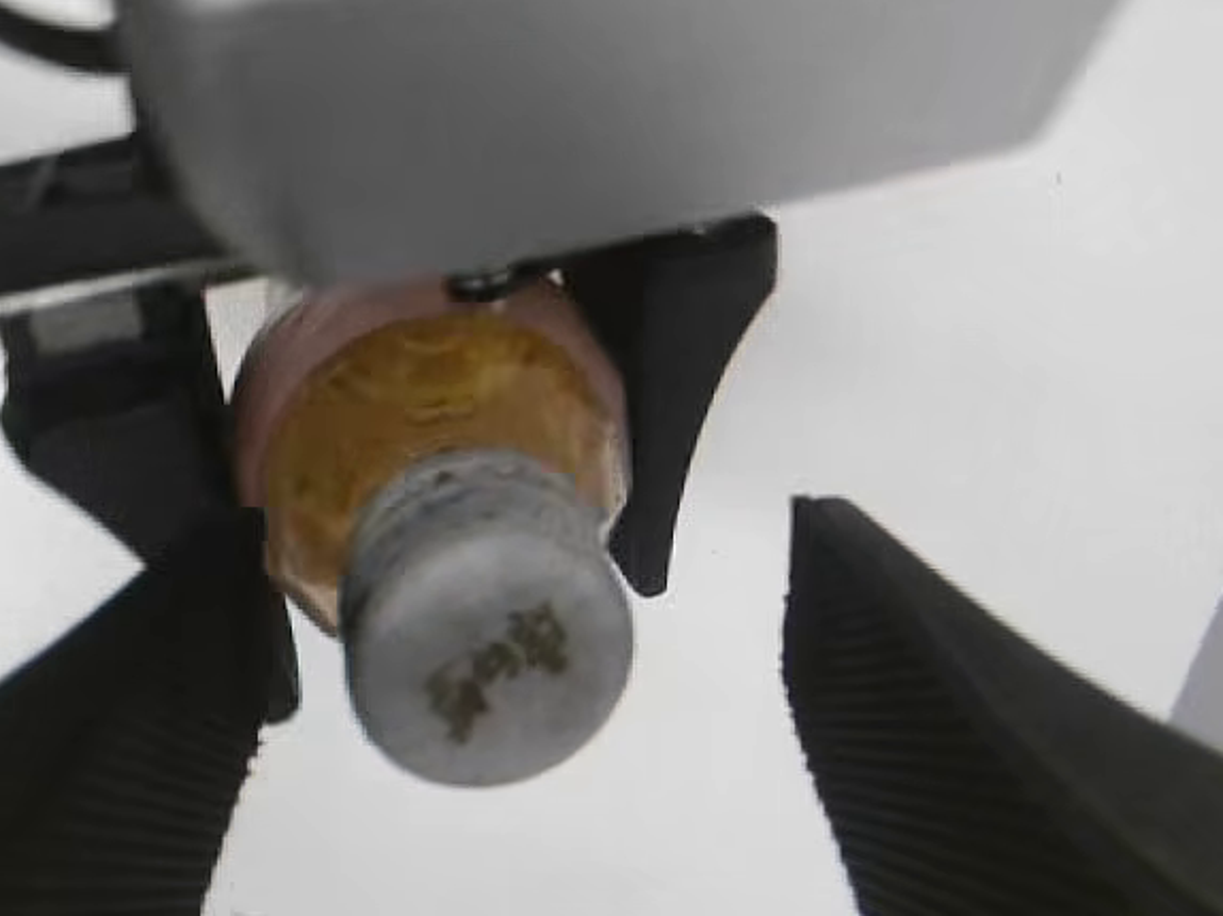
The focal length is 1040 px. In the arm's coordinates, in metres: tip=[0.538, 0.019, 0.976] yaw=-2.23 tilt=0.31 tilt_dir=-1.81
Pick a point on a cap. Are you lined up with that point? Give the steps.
Cap: at (482, 644)
Where the gripper would land: (536, 584)
Offset right in the picture: about -0.010 m
Offset up in the picture: about 0.003 m
Picture right, in the arm's axes = (cos(yaw), sin(yaw)) = (cos(-2.23), sin(-2.23)) = (-0.612, -0.790)
Picture up, in the arm's axes = (-sin(yaw), cos(yaw)) = (0.790, -0.612)
Move = offset right * picture right + offset up * picture up = -0.010 * (-0.612, -0.790) + 0.003 * (0.790, -0.612) = (0.008, 0.006) m
Goal = tip + move = (0.538, 0.019) + (0.008, 0.006) = (0.546, 0.025) m
Distance to move = sqrt(0.008^2 + 0.006^2) = 0.010 m
Lined up (within 0.02 m)? 0.010 < 0.02, so yes
